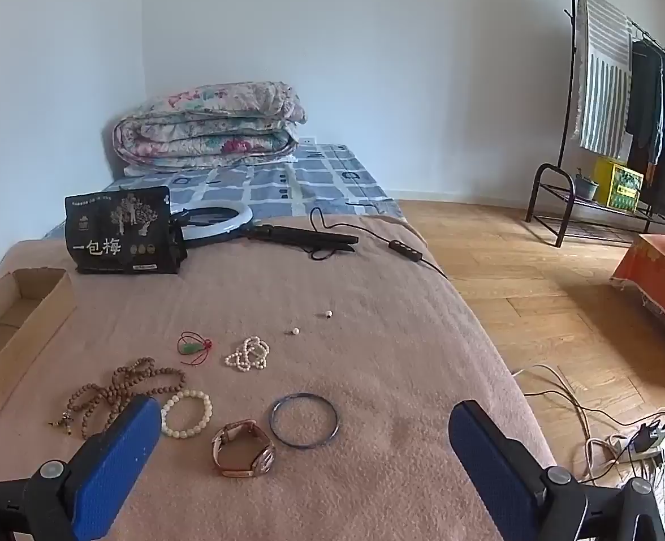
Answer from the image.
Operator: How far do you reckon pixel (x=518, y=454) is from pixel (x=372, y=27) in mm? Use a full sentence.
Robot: A string stretched from pixel (x=518, y=454) to pixel (x=372, y=27) would measure 1850 millimeters.
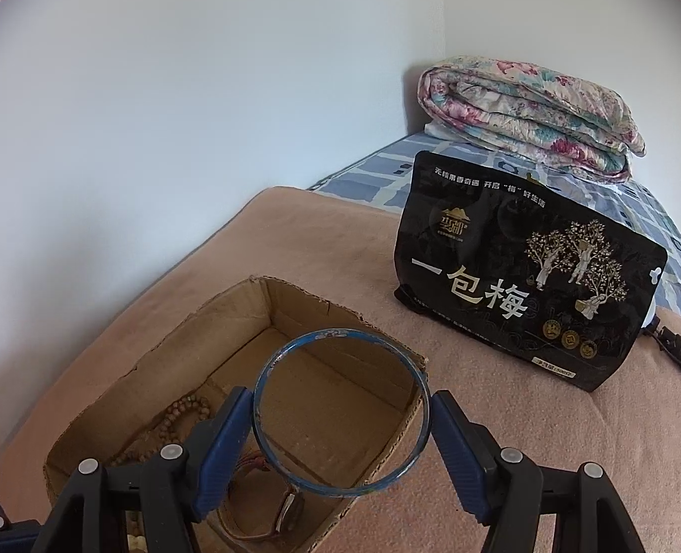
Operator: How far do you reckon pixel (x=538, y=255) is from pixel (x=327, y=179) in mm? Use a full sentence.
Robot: A string stretched from pixel (x=538, y=255) to pixel (x=327, y=179) would measure 508 millimeters.
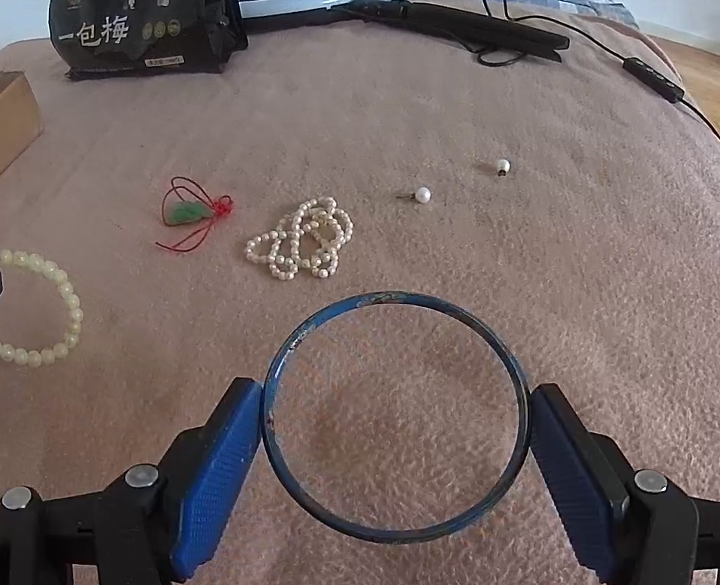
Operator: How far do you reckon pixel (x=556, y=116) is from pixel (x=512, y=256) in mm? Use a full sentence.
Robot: A string stretched from pixel (x=556, y=116) to pixel (x=512, y=256) would measure 155 millimeters.
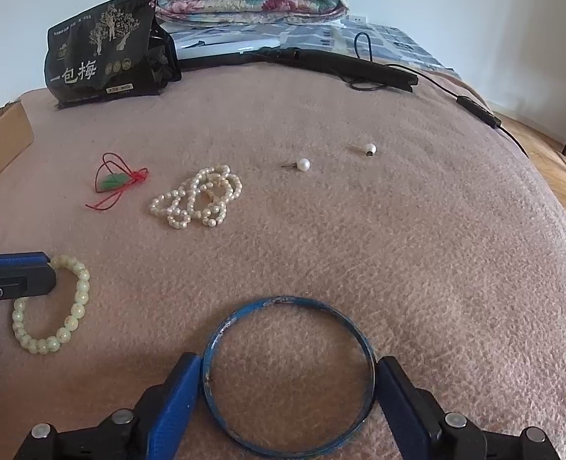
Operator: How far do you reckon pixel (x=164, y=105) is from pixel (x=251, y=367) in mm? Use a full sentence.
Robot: A string stretched from pixel (x=164, y=105) to pixel (x=251, y=367) would measure 294 millimeters.
